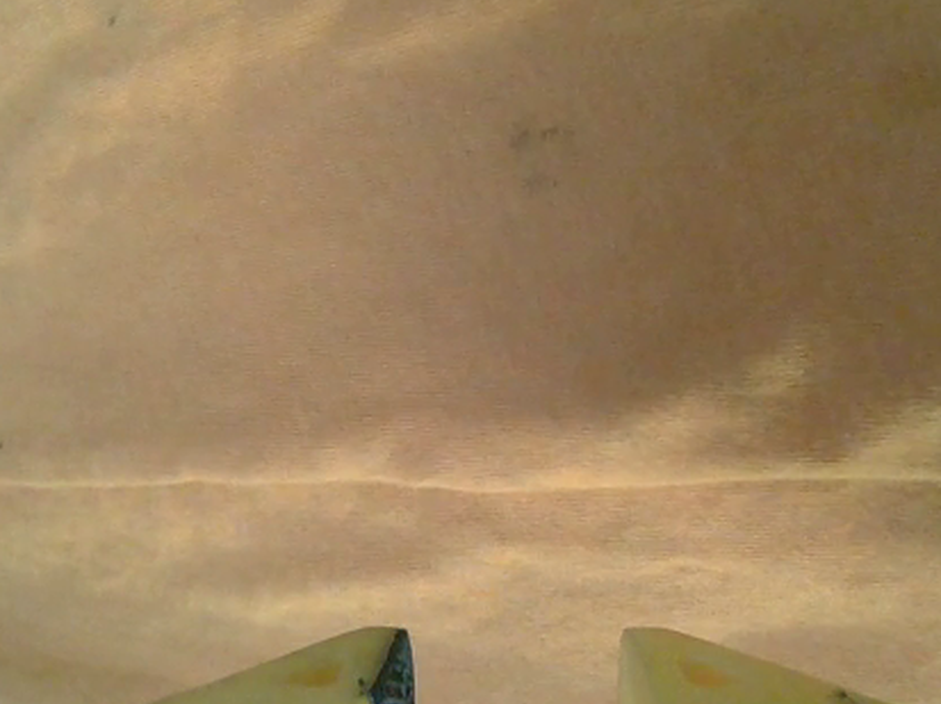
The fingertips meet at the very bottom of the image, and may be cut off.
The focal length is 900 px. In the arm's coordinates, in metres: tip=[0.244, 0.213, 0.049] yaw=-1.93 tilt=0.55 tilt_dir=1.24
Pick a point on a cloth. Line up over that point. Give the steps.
Cloth: pixel (516, 219)
Where the gripper would land: (650, 493)
Offset right in the image ≈ -0.022 m
Offset up in the image ≈ 0.035 m
Image right, in the arm's axes = (cos(yaw), sin(yaw)) = (cos(-1.93), sin(-1.93)) = (-0.352, -0.936)
Image up, in the arm's axes = (-sin(yaw), cos(yaw)) = (0.936, -0.352)
Move = offset right × image right + offset up × image up = -0.022 × (-0.352, -0.936) + 0.035 × (0.936, -0.352) = (0.041, 0.008) m
Goal = tip + move = (0.244, 0.213) + (0.041, 0.008) = (0.285, 0.221) m
Distance to move = √(0.041² + 0.008²) = 0.042 m
Lined up already (within 0.02 m)? 0.042 ≥ 0.02, so no
